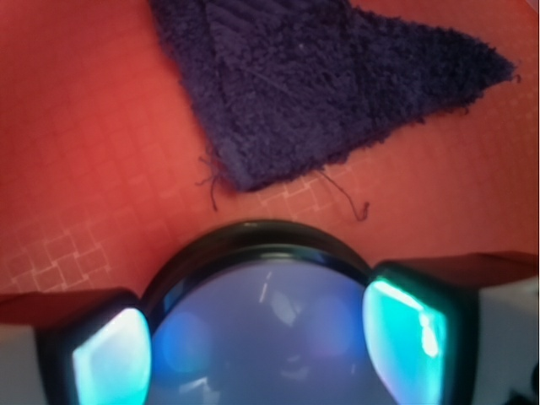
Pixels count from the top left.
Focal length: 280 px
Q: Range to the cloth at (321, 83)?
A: Maybe 0.080 m.
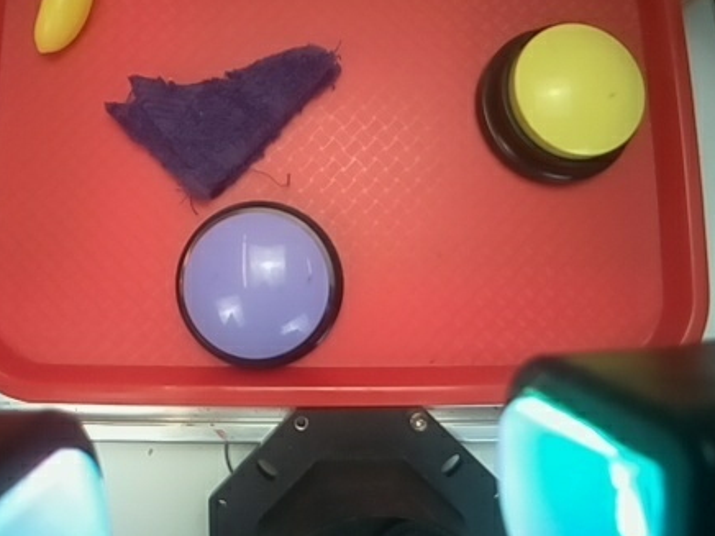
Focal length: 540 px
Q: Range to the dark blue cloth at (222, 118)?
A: Maybe 0.271 m.
